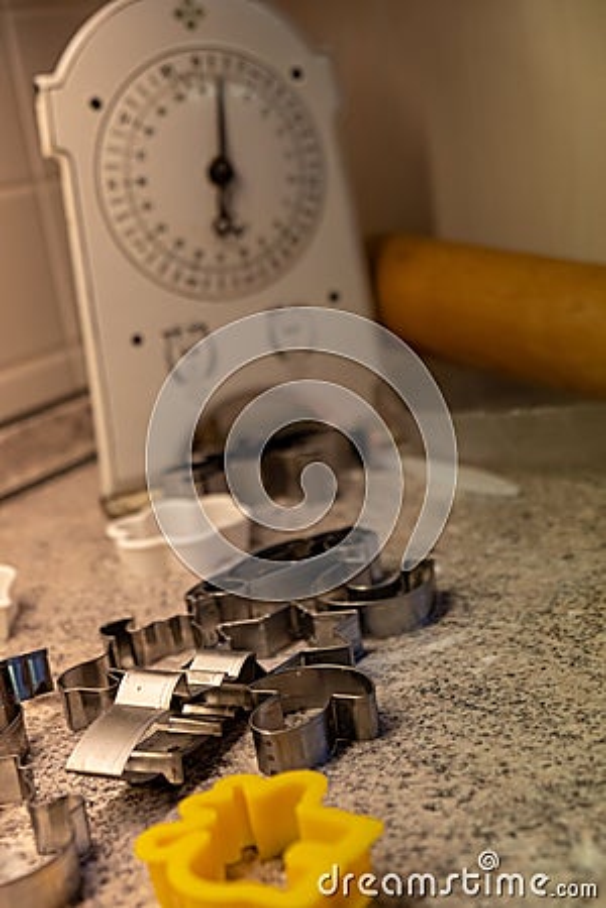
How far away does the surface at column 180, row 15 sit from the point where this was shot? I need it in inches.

It's 37.6 inches away.

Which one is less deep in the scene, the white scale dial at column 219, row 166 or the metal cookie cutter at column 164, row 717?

The nearer one is the metal cookie cutter.

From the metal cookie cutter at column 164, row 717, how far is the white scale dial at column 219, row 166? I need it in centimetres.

Around 34.6 centimetres.

